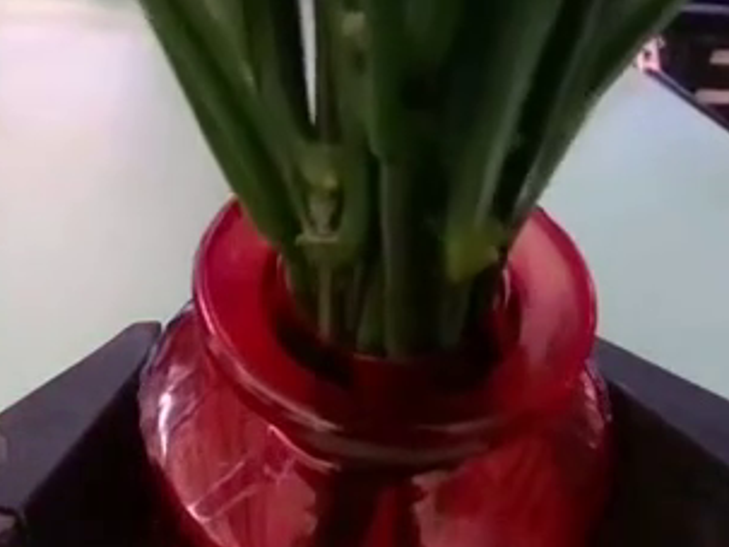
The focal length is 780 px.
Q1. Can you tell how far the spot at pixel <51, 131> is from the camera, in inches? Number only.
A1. 16.5

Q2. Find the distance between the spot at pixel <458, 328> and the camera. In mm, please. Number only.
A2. 76

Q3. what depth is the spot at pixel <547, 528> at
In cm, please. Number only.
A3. 7.8

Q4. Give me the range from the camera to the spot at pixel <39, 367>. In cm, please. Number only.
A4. 28.0

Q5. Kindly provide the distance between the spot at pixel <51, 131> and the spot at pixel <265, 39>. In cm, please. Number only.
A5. 40.1

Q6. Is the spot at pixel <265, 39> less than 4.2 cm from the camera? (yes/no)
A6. no

